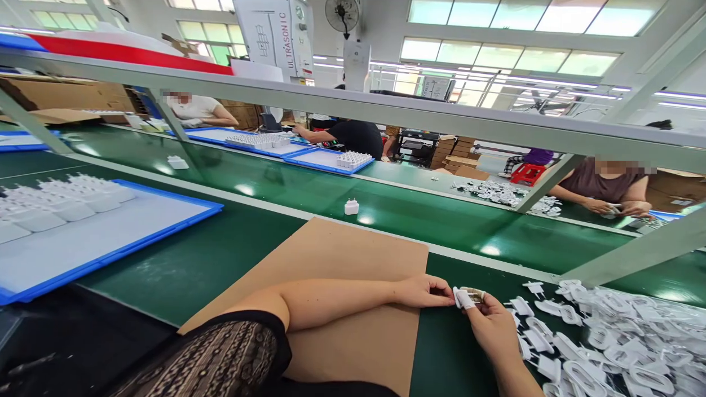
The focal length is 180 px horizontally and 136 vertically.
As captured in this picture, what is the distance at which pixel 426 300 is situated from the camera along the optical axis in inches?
11.92

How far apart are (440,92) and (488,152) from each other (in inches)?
74.80

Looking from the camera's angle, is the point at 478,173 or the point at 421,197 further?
the point at 478,173

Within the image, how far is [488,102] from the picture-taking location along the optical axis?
3.72 metres

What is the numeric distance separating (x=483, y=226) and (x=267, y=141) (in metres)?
1.39

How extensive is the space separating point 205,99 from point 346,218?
1759 millimetres

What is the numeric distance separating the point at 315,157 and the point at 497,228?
3.482ft

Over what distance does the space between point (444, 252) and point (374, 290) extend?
260mm

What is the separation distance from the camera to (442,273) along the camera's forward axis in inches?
16.79

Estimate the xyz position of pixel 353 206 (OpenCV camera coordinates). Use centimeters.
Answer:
(0.7, 3.8, 62.7)

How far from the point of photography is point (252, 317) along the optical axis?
254 millimetres

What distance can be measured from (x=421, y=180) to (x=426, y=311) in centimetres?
81.6

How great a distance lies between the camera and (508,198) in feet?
2.48

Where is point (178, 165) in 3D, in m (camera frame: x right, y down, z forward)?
(-0.736, -0.189, 0.915)

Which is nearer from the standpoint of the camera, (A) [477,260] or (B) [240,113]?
(A) [477,260]

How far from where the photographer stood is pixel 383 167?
1187 millimetres

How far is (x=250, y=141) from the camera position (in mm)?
1244

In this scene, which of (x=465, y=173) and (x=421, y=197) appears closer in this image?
(x=421, y=197)

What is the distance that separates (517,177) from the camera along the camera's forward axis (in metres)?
2.74

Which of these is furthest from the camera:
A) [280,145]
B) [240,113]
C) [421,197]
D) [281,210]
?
[240,113]

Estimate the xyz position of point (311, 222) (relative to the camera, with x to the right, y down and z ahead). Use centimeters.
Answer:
(-12.3, 10.2, 57.8)

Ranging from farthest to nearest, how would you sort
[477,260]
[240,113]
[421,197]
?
[240,113], [421,197], [477,260]

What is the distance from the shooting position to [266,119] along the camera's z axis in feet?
5.13
